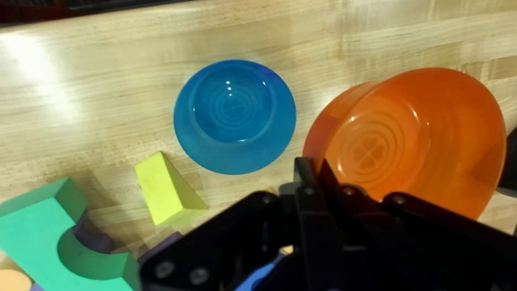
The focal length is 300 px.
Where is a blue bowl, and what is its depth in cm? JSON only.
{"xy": [234, 117], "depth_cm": 33.1}
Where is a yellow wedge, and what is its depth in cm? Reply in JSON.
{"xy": [161, 190], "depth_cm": 32.8}
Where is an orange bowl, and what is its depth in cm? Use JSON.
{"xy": [428, 133], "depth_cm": 20.2}
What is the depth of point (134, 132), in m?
0.327
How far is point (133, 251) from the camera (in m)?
0.400
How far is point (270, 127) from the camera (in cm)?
33.6
